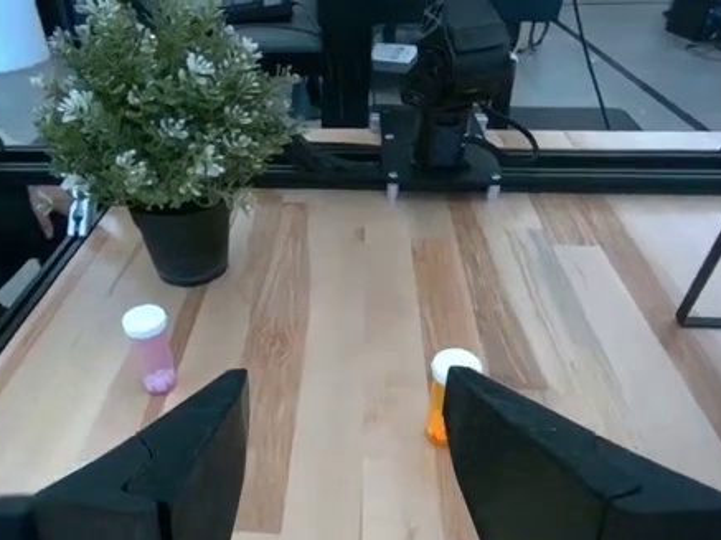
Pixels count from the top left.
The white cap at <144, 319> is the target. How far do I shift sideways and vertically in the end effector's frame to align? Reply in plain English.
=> It's 11.1 cm left and 7.5 cm down.
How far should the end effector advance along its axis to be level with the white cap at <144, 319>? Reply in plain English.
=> Something like 21.8 cm.
